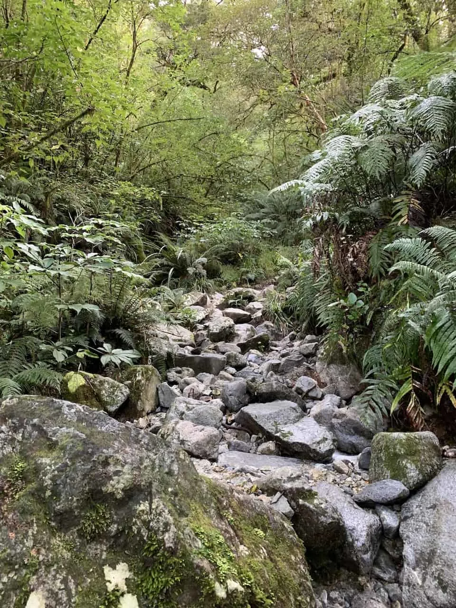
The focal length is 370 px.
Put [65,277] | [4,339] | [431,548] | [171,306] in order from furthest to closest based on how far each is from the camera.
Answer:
[171,306], [65,277], [4,339], [431,548]

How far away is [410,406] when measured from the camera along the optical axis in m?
2.19

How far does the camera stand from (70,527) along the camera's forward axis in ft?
3.28

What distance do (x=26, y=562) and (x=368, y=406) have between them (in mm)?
2129

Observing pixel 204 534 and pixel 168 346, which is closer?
pixel 204 534

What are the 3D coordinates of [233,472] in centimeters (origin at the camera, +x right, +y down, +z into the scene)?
(4, 100, 217)

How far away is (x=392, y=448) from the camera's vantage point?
2010 mm

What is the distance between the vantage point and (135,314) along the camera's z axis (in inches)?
146

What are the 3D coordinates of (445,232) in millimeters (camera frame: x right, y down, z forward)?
(1549, -510, 2611)

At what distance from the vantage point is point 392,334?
2.49m

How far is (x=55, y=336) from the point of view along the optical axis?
3225 millimetres

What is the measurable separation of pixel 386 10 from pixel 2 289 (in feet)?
26.4

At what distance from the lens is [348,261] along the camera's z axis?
131 inches

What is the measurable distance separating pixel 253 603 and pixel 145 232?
291 inches

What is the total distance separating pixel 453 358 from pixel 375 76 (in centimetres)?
765

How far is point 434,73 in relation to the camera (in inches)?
139

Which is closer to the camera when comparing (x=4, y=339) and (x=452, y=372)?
(x=452, y=372)

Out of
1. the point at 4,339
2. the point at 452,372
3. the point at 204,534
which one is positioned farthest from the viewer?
the point at 4,339

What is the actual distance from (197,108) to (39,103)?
3.78 meters

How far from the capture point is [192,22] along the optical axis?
1070cm

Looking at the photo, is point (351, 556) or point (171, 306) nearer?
point (351, 556)

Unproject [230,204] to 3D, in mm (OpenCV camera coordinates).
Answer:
(56, -2609, 9602)

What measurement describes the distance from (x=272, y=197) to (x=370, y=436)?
311 inches
